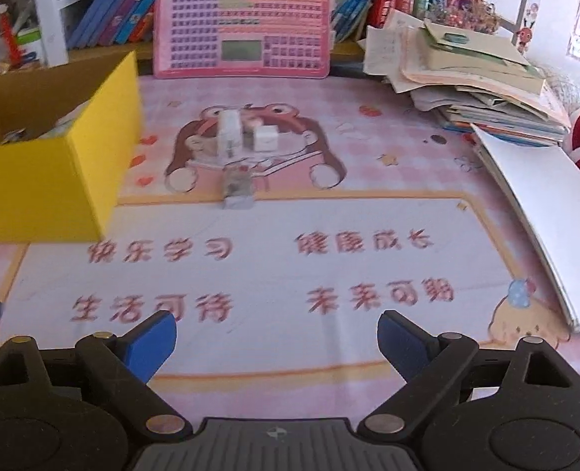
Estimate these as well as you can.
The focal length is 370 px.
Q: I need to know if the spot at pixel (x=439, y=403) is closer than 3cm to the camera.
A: No
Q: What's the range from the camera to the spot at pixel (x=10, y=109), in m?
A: 0.401m
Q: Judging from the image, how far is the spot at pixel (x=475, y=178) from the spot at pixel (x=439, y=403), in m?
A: 0.460m
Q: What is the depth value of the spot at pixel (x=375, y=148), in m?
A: 0.481m
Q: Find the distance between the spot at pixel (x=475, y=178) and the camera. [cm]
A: 45.3cm
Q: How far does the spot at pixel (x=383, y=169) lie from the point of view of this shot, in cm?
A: 44.7cm
